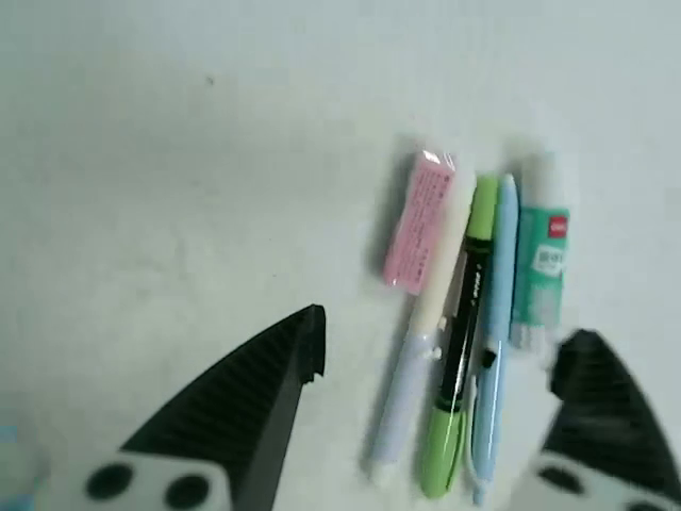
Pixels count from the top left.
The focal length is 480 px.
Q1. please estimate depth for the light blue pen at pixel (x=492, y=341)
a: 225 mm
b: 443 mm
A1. a

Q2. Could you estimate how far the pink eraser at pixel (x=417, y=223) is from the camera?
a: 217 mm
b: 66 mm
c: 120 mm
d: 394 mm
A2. a

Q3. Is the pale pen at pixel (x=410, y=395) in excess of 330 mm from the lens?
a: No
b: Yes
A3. a

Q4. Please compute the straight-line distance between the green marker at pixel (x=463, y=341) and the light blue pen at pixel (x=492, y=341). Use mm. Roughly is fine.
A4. 14 mm

